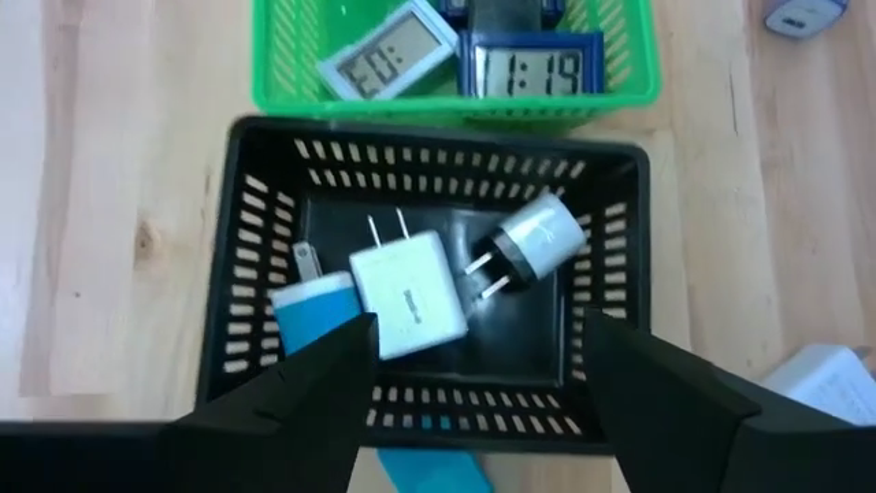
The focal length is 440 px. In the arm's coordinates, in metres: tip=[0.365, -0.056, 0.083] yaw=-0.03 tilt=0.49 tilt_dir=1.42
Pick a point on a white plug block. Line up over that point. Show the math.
White plug block: at (823, 378)
Spot straight below the gripper: (456, 322)
Offset right in the image: about 0.161 m
Offset up in the image: about -0.025 m
Image right, in the arm's axes = (cos(yaw), sin(yaw)) = (cos(-0.03), sin(-0.03)) = (1.000, -0.030)
Image up, in the arm's axes = (-sin(yaw), cos(yaw)) = (0.030, 1.000)
Move = offset right * image right + offset up * image up = 0.161 * (1.000, -0.030) + (-0.025) * (0.030, 1.000) = (0.160, -0.030) m
New position = tip + move = (0.365, -0.056) + (0.160, -0.030) = (0.525, -0.086) m
Length of the move = sqrt(0.160^2 + (-0.030)^2) = 0.163 m
Lined up already (within 0.02 m)? 0.163 >= 0.02, so no
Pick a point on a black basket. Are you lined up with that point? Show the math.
Black basket: at (487, 392)
Spot straight below the gripper: (456, 322)
Offset right in the image: about 0.015 m
Offset up in the image: about -0.031 m
Image right, in the arm's axes = (cos(yaw), sin(yaw)) = (cos(-0.03), sin(-0.03)) = (1.000, -0.030)
Image up, in the arm's axes = (-sin(yaw), cos(yaw)) = (0.030, 1.000)
Move = offset right * image right + offset up * image up = 0.015 * (1.000, -0.030) + (-0.031) * (0.030, 1.000) = (0.014, -0.031) m
New position = tip + move = (0.365, -0.056) + (0.014, -0.031) = (0.379, -0.087) m
Length of the move = sqrt(0.014^2 + (-0.031)^2) = 0.034 m
Lined up (within 0.02 m)? 0.034 >= 0.02, so no
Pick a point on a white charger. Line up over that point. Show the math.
White charger: at (400, 269)
Spot straight below the gripper: (456, 322)
Offset right in the image: about -0.023 m
Offset up in the image: about 0.020 m
Image right, in the arm's axes = (cos(yaw), sin(yaw)) = (cos(-0.03), sin(-0.03)) = (1.000, -0.030)
Image up, in the arm's axes = (-sin(yaw), cos(yaw)) = (0.030, 1.000)
Move = offset right * image right + offset up * image up = -0.023 * (1.000, -0.030) + 0.020 * (0.030, 1.000) = (-0.022, 0.021) m
New position = tip + move = (0.365, -0.056) + (-0.022, 0.021) = (0.343, -0.035) m
Length of the move = sqrt((-0.022)^2 + 0.021^2) = 0.030 m
Lined up already (within 0.02 m)? 0.030 >= 0.02, so no
